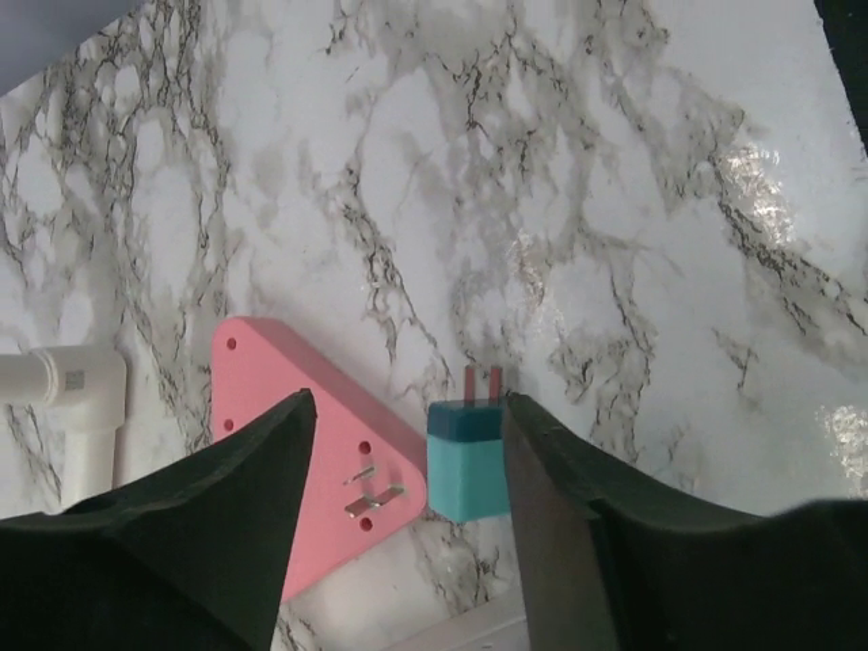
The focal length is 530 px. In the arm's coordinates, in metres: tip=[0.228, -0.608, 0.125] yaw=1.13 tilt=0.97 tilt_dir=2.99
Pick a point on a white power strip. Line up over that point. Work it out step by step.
White power strip: pixel (492, 627)
Spot straight below the gripper: (507, 380)
Error right in the image ≈ -0.009 m
Error up in the image ≈ -0.115 m
Image right, in the arm's axes = (cos(yaw), sin(yaw)) = (cos(1.13), sin(1.13)) = (0.427, 0.904)
Image up, in the arm's axes = (-sin(yaw), cos(yaw)) = (-0.904, 0.427)
Move = error right * image right + error up * image up = -0.009 * (0.427, 0.904) + (-0.115) * (-0.904, 0.427) = (0.100, -0.057) m
Goal = tip + move = (0.228, -0.608) + (0.100, -0.057) = (0.328, -0.665) m
Length of the move = sqrt(0.100^2 + (-0.057)^2) = 0.115 m
Lined up before moving (within 0.02 m)? 0.115 >= 0.02, so no
